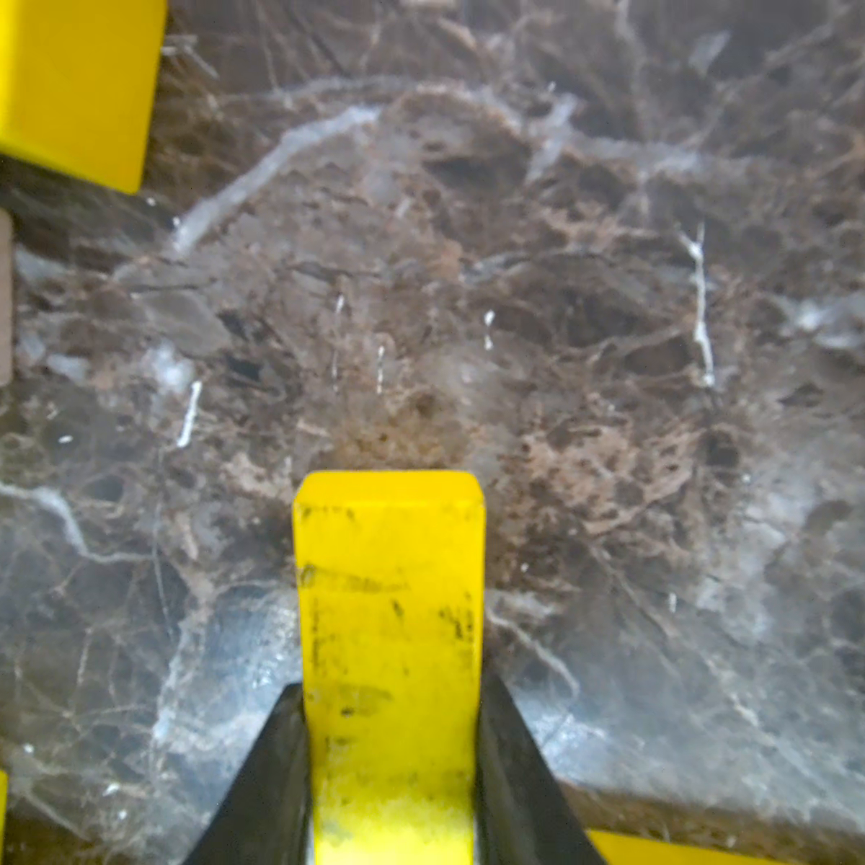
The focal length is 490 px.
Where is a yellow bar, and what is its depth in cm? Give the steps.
Pixel: (388, 530)
Endpoints: (303, 668), (480, 668)
Apparent span = 480 - 303 = 177 px
True span ≈ 2.9 cm
Depth = focal length × true span / apparent span = 490 × 2.9 / 177 = 8.0 cm
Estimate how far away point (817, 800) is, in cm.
10.1
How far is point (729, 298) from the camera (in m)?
0.083
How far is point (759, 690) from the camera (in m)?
0.097
